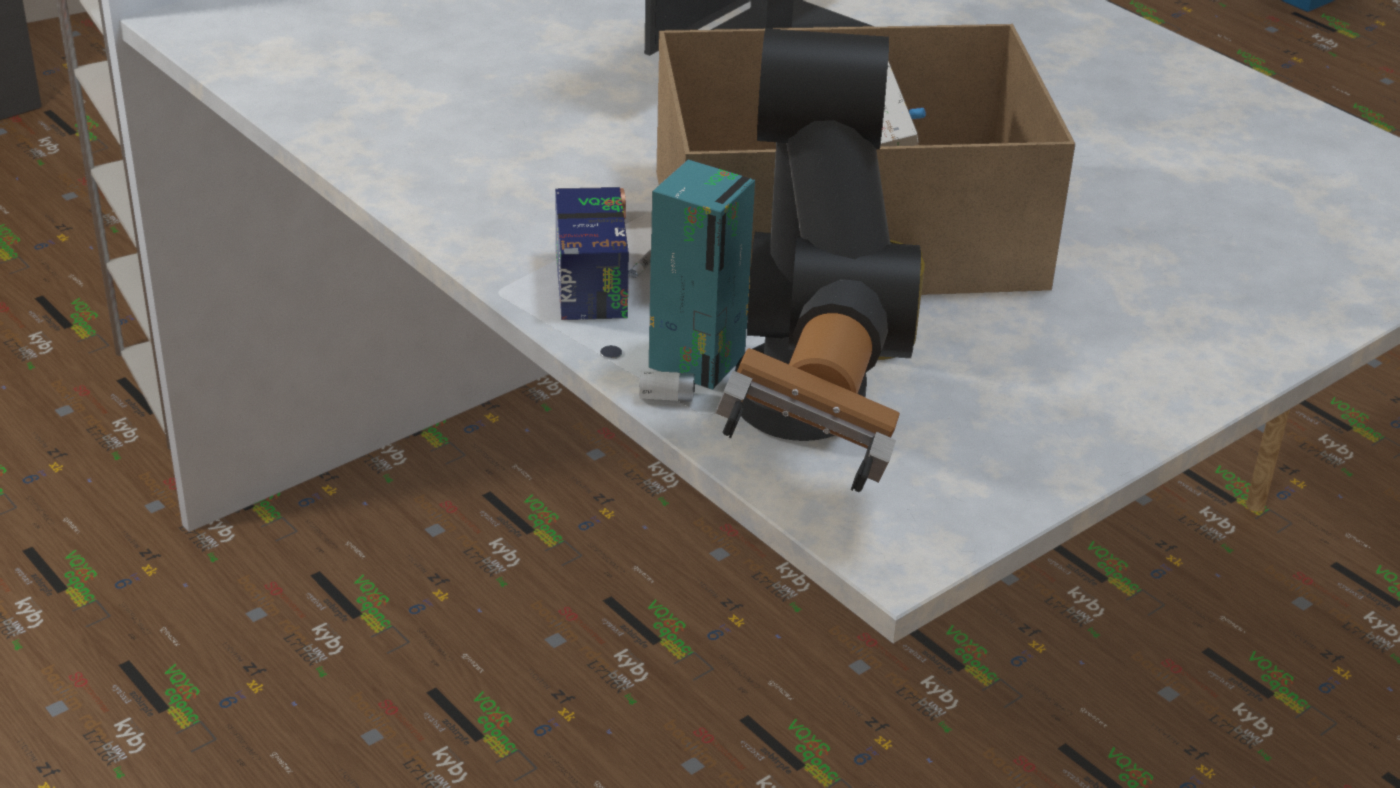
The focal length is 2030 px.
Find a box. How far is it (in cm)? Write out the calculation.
Pixel: (591, 253)
Opposite edges: (556, 254), (628, 252)
Size in the image = sqrt((628 - 556)^2 + (254 - 252)^2) = 72 px
True size ≈ 6.9 cm
Depth = focal length * true size / size in the image = 2030 * 6.9 / 72 = 194.5 cm
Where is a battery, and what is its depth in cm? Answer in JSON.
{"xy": [640, 265], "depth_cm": 206.4}
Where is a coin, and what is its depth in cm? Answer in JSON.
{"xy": [611, 352], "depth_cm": 195.2}
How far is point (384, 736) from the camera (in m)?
2.656
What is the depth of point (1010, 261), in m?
2.042
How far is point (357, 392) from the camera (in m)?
3.057
